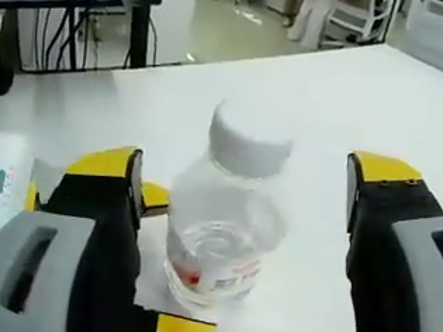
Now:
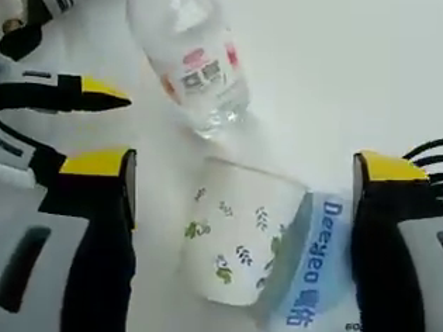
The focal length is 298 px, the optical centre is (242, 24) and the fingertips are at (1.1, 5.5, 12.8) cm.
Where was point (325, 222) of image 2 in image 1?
out of view
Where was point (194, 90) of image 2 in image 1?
[222, 288]
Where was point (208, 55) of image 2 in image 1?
[257, 266]
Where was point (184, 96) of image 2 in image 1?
[207, 289]
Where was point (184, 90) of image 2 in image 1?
[212, 286]
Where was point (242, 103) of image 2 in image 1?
[243, 294]
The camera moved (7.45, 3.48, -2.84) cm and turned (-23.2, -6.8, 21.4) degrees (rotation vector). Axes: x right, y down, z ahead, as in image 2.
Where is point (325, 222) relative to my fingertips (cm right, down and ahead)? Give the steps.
In image 1: out of view, so can't triangulate
Estimated depth ≈ 14.8 cm
Right of the camera ≈ 5.1 cm
Down from the camera ≈ 12.2 cm
From the fingertips = (right, down, depth) - fingertips = (5.1, 12.2, 14.8) - (1.1, 5.5, 12.8) = (4.0, 6.7, 2.0) cm
Would the fingertips close on that exact spot? no
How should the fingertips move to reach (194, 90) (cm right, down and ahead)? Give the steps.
In image 1: (222, 288)
Lens distortion: too large to triangulate
Estimated depth ≈ 17.6 cm
Right of the camera = (x - centre x) · depth / focal length = (194 - 242) · 17.6 / 298 = -2.8 cm
Down from the camera = (y - centre y) · depth / focal length = (90 - 24) · 17.6 / 298 = 3.9 cm
From the fingertips = (right, down, depth) - fingertips = (-2.8, 3.9, 17.6) - (1.1, 5.5, 12.8) = (-3.9, -1.6, 4.8) cm
Would the fingertips close on that exact spot? no
